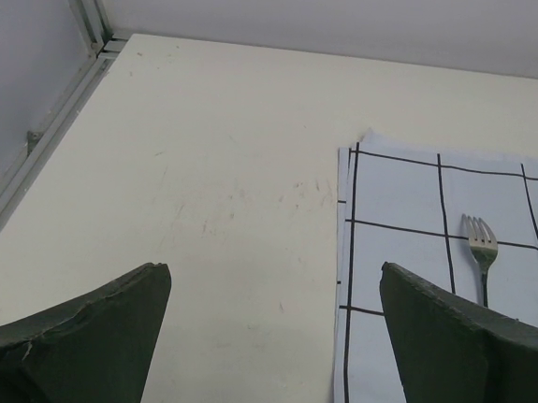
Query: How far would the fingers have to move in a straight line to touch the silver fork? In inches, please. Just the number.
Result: 9.4
